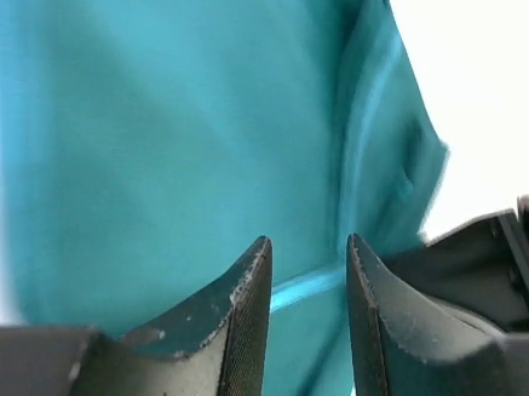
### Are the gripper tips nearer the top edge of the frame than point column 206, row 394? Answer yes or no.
yes

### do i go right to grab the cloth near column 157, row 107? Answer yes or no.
no

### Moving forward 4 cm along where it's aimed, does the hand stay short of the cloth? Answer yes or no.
yes

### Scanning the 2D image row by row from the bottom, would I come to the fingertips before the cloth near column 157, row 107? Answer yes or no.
yes

